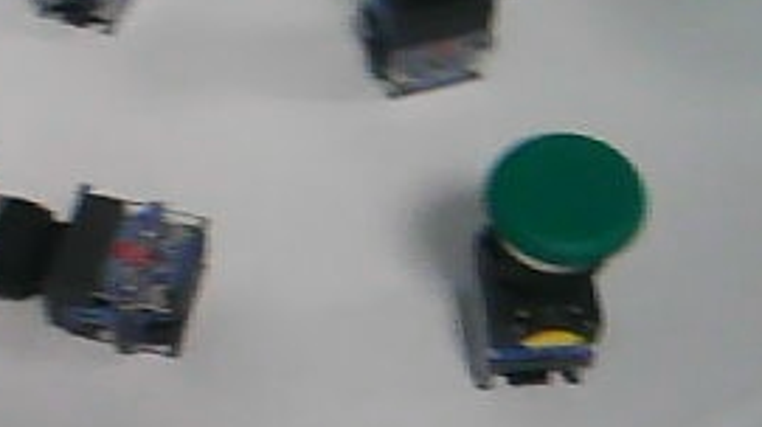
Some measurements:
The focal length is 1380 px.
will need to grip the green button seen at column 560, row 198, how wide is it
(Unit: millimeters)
I'd estimate 37 millimeters.
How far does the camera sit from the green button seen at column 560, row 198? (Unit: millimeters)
The green button seen at column 560, row 198 sits about 328 millimeters away.
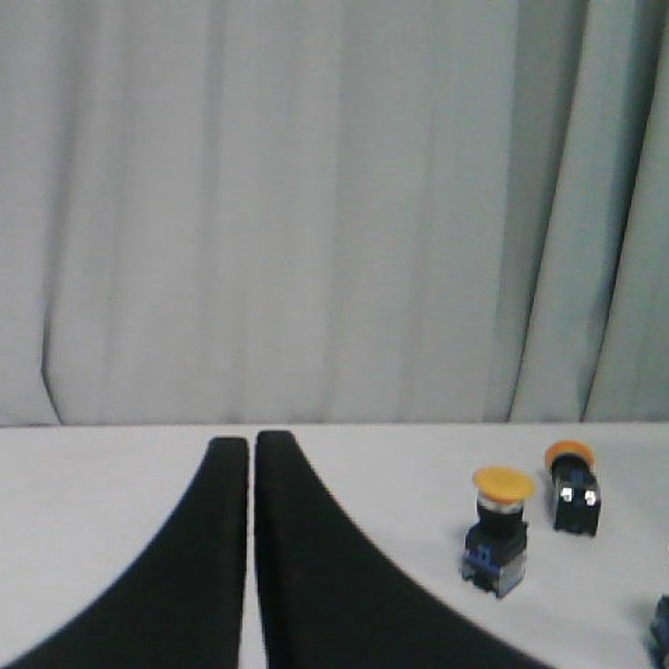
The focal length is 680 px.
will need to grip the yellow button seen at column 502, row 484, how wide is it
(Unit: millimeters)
I'd estimate 37 millimeters.
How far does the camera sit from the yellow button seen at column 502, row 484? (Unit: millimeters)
The yellow button seen at column 502, row 484 sits about 448 millimeters away.
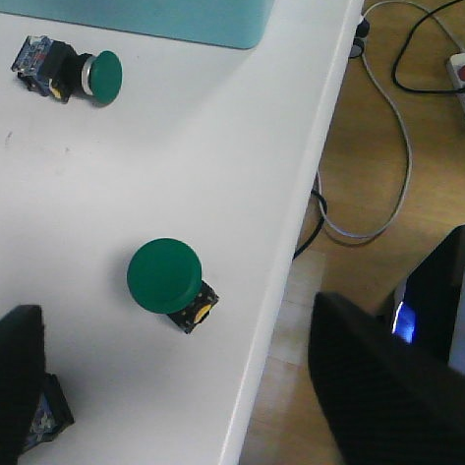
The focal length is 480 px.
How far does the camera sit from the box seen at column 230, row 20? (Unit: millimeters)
The box seen at column 230, row 20 sits about 336 millimeters away.
